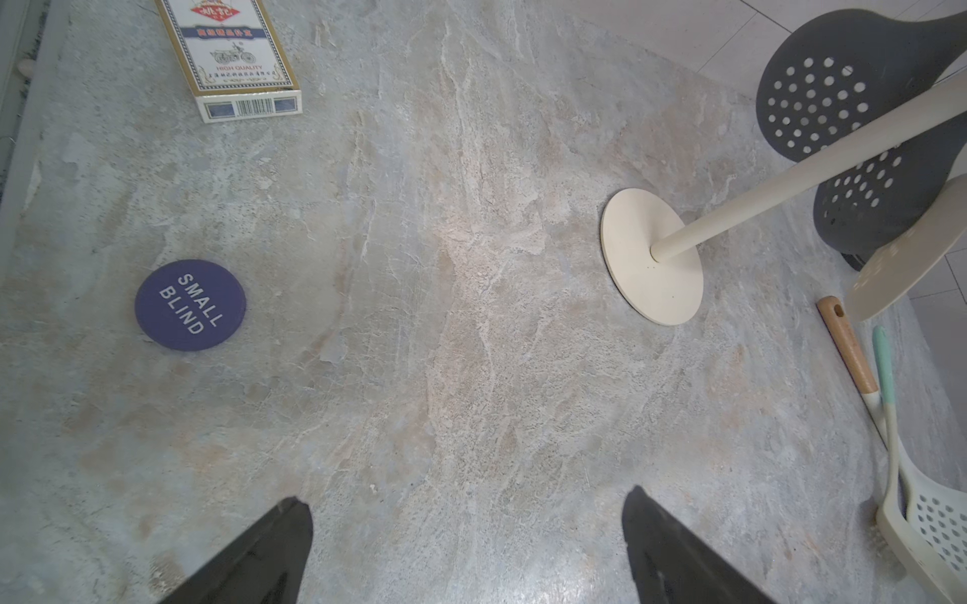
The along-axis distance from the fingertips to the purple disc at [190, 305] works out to 0.100 m.
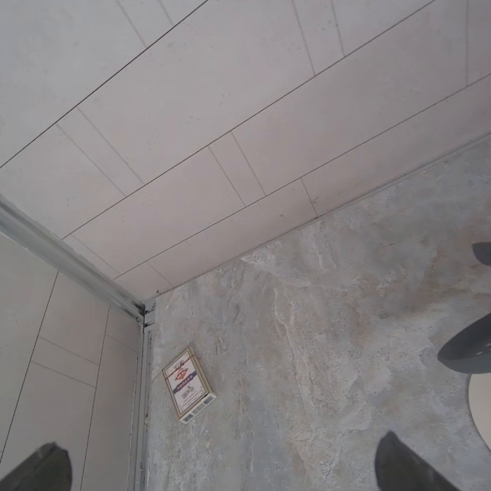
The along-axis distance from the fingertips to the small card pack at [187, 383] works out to 0.295 m.
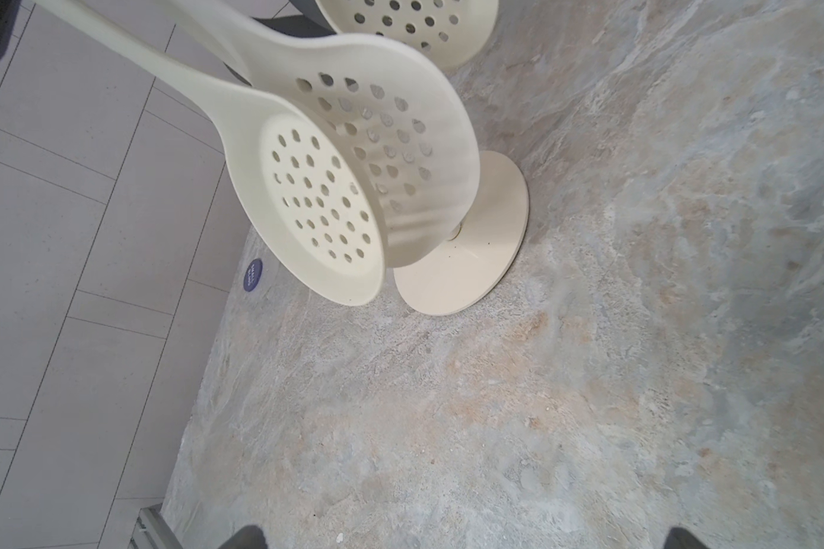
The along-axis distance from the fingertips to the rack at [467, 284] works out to 0.240 m.
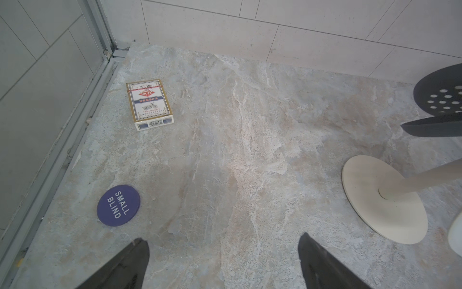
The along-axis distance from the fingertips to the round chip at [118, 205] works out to 0.086 m.
